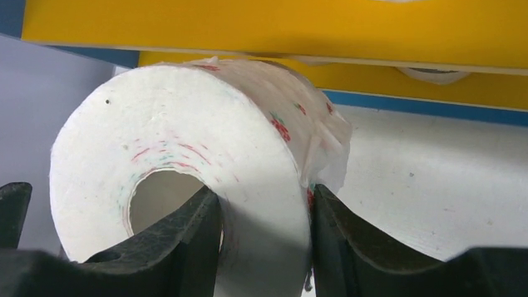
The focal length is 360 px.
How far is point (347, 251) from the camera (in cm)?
7.7
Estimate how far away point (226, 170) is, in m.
0.12
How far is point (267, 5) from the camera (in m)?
0.21
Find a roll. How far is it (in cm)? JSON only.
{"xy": [226, 125], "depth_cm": 11.8}
